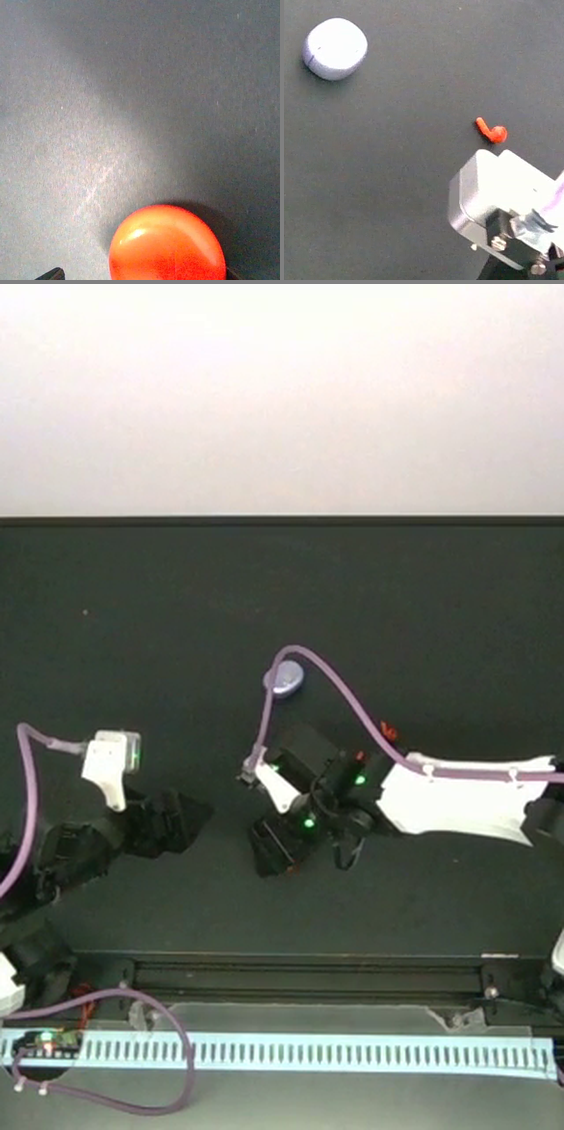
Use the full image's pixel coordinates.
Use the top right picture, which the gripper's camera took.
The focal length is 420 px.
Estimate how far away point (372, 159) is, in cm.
33.0
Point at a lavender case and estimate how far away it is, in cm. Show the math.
Position in the image: (335, 48)
Endpoints: (310, 32), (359, 66)
Size in pixels = sqrt((359 - 310)^2 + (66 - 32)^2) = 60 px
Real size: about 4.7 cm
Distance = focal length * real size / size in pixels = 420 * 4.7 / 60 = 32.9 cm
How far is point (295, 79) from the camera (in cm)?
33.7
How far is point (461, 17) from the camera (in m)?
0.494
